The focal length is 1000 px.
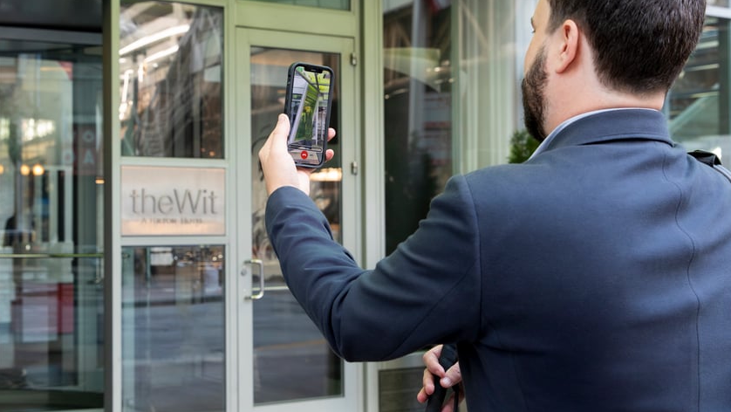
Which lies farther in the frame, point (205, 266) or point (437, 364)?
point (205, 266)

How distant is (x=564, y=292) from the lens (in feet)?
3.77

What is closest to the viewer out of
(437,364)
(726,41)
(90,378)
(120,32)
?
(437,364)

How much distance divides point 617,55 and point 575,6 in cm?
8

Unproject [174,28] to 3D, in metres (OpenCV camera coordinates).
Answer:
(-1.21, -1.13, 6.27)

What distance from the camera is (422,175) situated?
23.7ft

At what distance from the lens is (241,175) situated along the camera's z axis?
646cm

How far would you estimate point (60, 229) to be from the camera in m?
7.24

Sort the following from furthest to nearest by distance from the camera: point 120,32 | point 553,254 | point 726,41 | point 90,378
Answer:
point 726,41 → point 90,378 → point 120,32 → point 553,254

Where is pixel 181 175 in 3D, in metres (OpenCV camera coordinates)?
(-1.16, -0.19, 6.25)

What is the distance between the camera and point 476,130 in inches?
295

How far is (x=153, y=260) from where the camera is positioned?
619 cm

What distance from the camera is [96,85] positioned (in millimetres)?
7422

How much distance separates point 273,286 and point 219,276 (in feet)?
1.31

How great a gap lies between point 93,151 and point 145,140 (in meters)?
1.37

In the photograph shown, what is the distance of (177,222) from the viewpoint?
6.23 m

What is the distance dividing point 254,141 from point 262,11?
857mm

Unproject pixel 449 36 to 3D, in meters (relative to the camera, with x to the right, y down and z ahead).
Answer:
(0.62, -1.24, 7.35)

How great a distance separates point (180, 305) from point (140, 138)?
1081 millimetres

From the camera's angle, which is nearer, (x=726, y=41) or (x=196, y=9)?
(x=196, y=9)

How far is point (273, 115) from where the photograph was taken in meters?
6.61

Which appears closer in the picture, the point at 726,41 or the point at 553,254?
the point at 553,254

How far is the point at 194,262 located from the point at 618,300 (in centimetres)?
534
